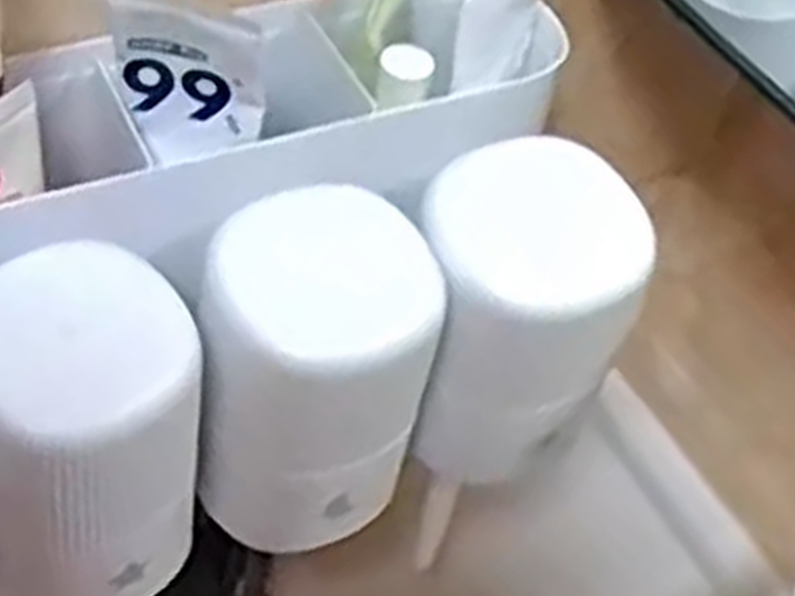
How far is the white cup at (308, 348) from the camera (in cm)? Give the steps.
Edges: (320, 185), (320, 548)
Actual size ≈ 11.3 cm
Size in pixels = 548 - 185 = 363 px
Focal length ≈ 1290 px
Depth = focal length · actual size / size in pixels = 1290 · 11.3 / 363 = 40.2 cm
